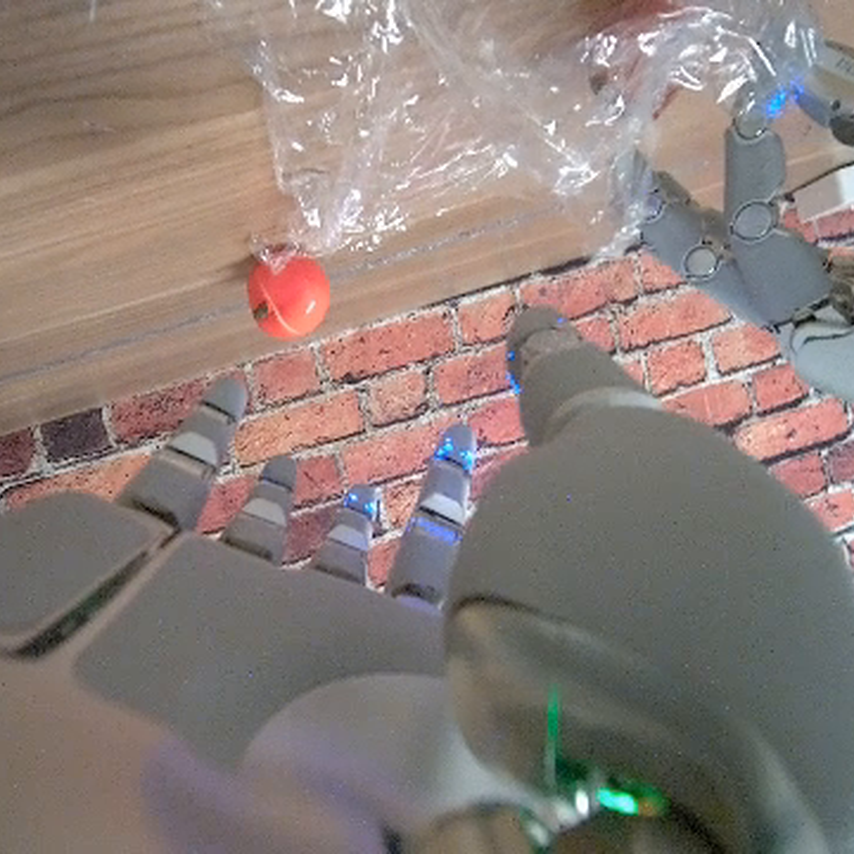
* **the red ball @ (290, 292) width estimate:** 5.5 centimetres
